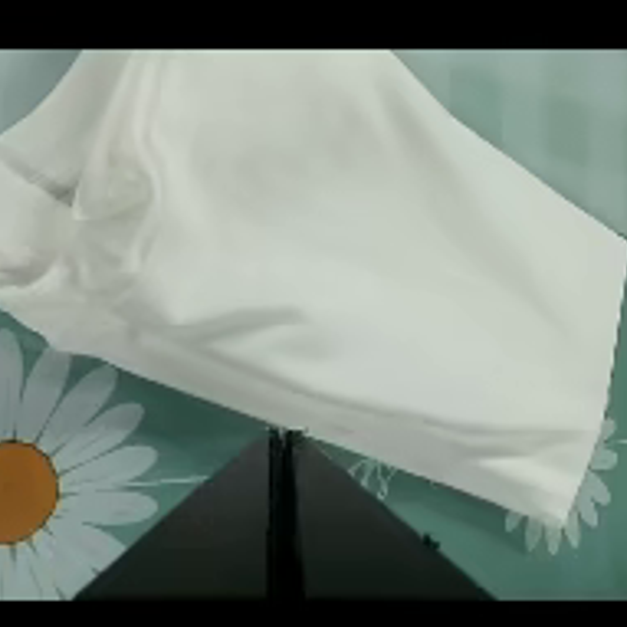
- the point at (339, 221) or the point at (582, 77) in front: The point at (339, 221).
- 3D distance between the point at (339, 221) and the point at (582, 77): 0.22 meters.
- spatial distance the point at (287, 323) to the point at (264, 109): 0.10 meters.
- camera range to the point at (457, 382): 0.42 meters.
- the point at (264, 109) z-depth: 0.36 meters.
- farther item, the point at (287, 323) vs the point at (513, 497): The point at (513, 497).
